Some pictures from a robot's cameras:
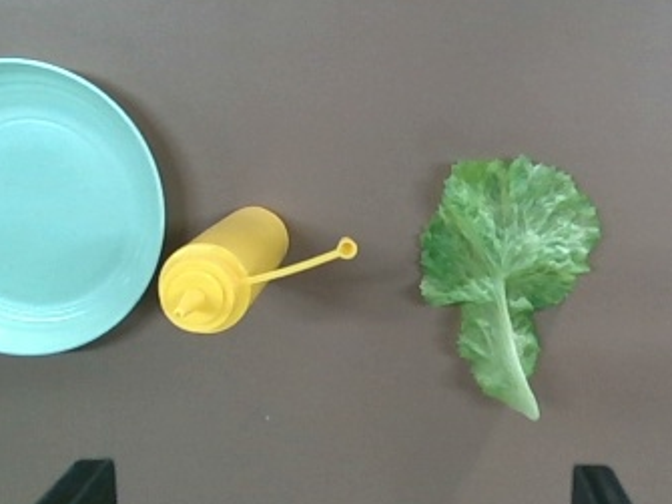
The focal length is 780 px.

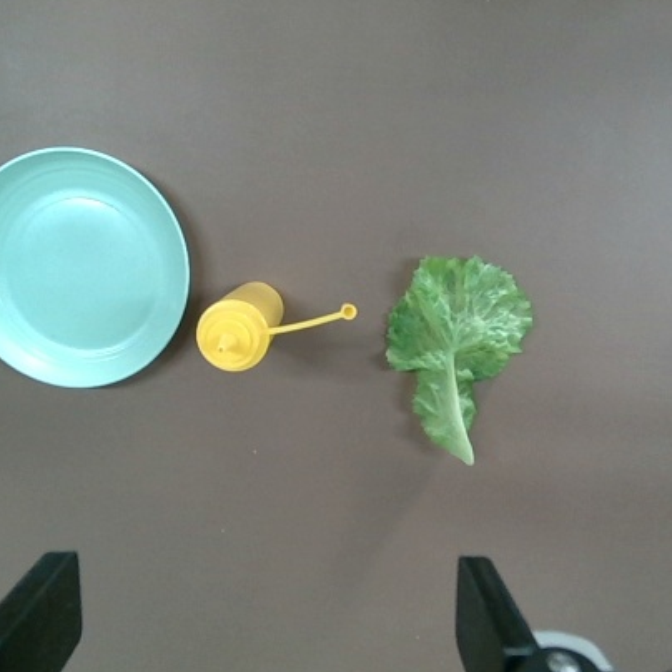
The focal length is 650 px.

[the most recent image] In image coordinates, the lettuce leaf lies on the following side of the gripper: right.
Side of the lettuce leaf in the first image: right.
